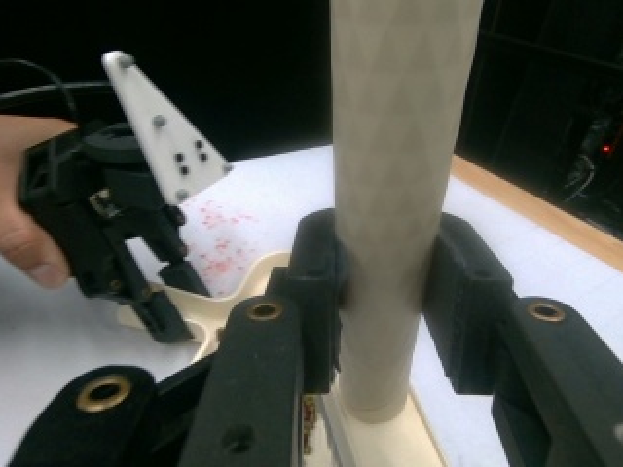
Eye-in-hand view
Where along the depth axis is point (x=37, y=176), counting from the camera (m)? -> 0.222 m from the camera.
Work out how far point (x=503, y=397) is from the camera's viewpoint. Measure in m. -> About 0.073 m.
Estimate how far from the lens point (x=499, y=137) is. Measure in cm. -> Approximately 135.5 cm.
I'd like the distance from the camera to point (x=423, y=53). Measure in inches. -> Depth: 2.5 in.
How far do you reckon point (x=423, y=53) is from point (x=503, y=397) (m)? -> Somewhere around 0.060 m.
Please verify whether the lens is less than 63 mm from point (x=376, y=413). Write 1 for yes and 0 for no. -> 0
